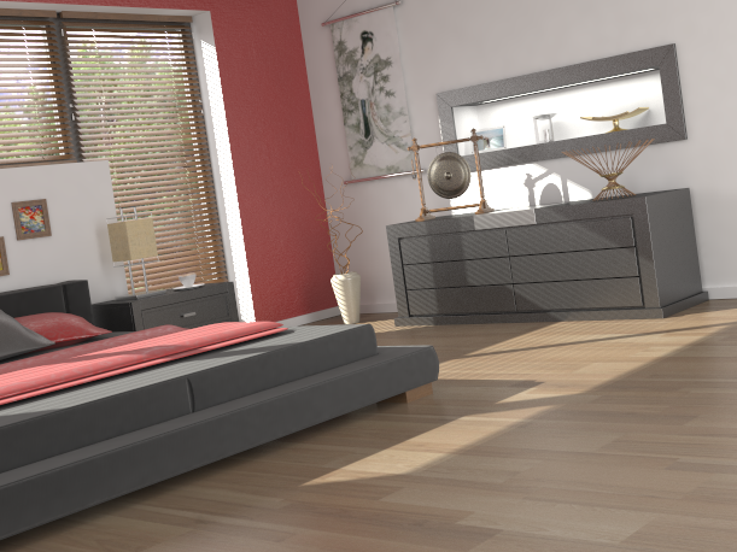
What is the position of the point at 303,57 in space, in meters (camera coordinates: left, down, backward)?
(0.45, -1.52, -7.36)

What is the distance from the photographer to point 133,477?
3.12 metres

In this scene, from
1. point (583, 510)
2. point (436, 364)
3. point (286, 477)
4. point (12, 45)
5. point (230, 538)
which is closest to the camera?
point (583, 510)

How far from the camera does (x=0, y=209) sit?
552 centimetres

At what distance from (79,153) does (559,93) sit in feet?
9.39

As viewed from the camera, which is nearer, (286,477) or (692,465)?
(692,465)

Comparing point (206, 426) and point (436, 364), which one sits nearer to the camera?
point (206, 426)

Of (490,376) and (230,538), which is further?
(490,376)

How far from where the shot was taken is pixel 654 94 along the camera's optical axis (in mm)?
5980

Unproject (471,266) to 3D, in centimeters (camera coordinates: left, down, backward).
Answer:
(-58, -5, -600)

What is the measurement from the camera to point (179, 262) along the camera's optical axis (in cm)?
668

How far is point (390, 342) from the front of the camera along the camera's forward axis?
5.76 metres

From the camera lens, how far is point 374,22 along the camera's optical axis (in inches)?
271

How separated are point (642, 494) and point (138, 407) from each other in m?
1.56

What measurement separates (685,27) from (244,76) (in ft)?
9.32

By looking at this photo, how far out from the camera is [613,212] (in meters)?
5.36

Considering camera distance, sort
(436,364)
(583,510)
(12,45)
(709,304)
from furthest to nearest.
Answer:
(12,45)
(709,304)
(436,364)
(583,510)

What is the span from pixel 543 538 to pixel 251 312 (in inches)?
184

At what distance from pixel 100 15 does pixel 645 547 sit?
5090 mm

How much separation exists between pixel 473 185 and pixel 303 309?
1486mm

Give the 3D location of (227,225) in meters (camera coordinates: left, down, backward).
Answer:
(0.92, -0.33, -6.95)

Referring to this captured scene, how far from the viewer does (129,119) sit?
655 cm

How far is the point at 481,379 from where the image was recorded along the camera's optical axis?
4.35 m
